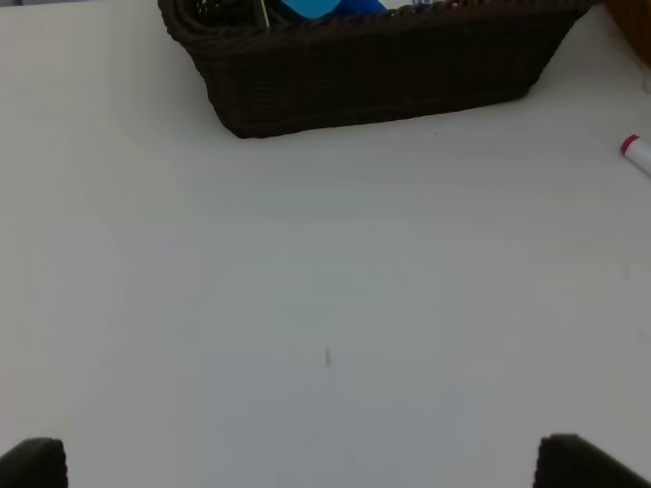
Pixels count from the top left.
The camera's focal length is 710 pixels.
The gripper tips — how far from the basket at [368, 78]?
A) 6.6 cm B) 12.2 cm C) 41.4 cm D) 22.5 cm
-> C
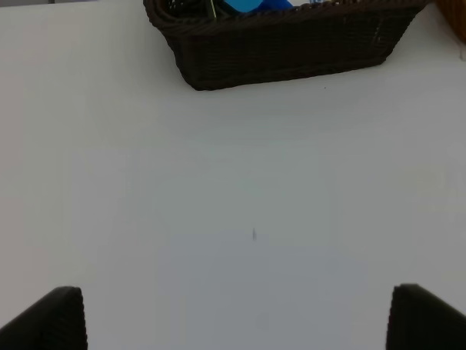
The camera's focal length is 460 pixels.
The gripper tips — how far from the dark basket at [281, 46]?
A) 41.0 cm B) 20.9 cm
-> A
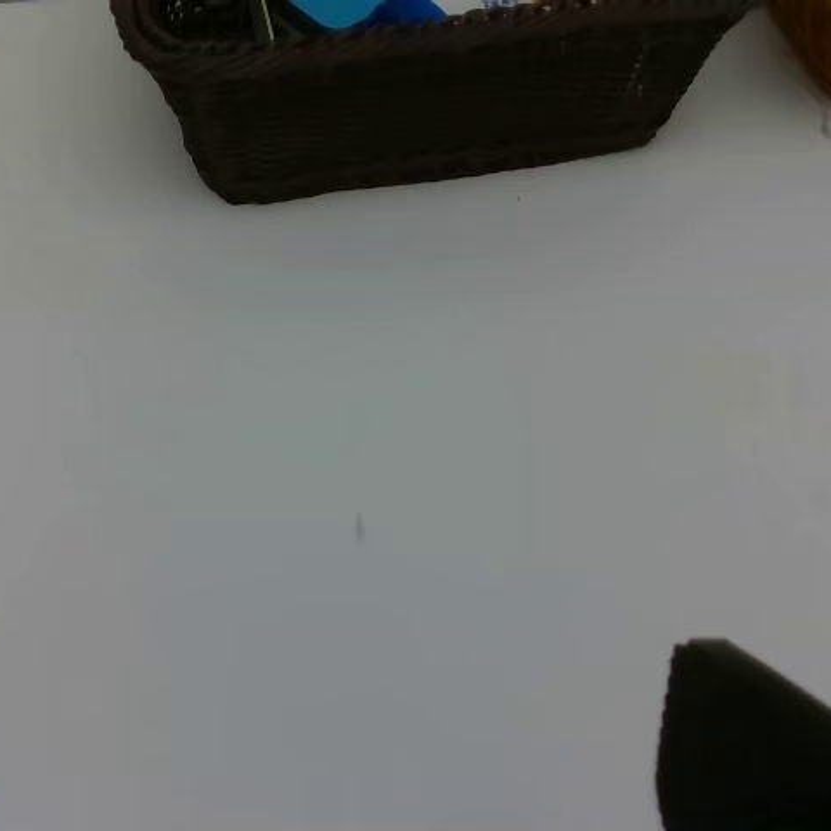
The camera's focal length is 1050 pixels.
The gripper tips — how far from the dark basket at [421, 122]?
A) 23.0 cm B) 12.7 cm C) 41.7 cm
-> C
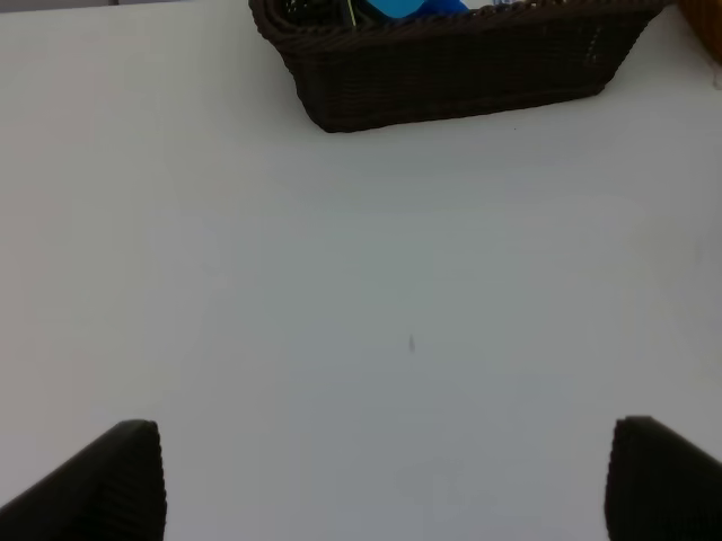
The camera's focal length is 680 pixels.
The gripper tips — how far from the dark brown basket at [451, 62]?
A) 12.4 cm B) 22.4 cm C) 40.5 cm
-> C
